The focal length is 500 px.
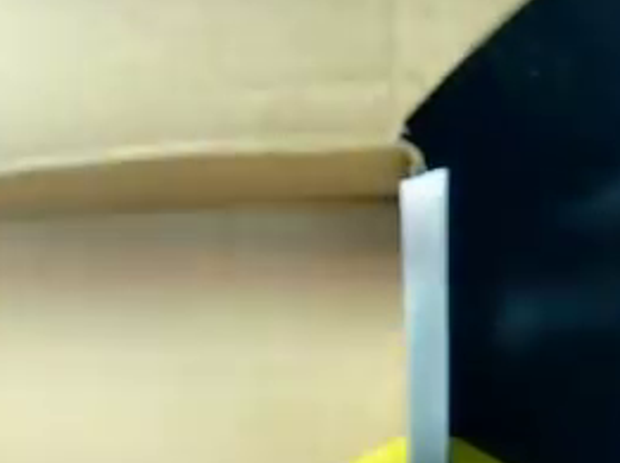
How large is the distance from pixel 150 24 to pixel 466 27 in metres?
0.081

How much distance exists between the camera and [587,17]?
0.097 metres

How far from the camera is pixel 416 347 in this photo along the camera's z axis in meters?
0.073

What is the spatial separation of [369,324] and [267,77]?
61 millimetres

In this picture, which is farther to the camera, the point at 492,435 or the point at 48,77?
the point at 48,77

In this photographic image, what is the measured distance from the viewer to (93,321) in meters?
0.126

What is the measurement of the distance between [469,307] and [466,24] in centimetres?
6.4

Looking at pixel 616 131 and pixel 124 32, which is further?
pixel 124 32

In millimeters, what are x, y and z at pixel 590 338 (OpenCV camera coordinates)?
(63, 25, 98)

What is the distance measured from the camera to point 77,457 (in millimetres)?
131

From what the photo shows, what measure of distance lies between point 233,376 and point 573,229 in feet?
0.282

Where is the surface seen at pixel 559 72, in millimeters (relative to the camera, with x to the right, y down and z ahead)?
(55, -37, 99)

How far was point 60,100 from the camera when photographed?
13.0 centimetres

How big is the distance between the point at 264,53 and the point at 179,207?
4.2 centimetres

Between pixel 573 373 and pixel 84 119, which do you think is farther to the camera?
pixel 84 119

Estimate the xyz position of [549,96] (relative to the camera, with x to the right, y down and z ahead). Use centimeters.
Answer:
(5.3, -3.1, 10.0)

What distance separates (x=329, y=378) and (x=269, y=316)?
1.9cm

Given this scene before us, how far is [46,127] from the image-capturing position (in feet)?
0.430

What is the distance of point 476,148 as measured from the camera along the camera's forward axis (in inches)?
4.10

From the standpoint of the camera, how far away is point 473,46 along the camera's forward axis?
103 mm

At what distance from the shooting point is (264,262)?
11.3cm
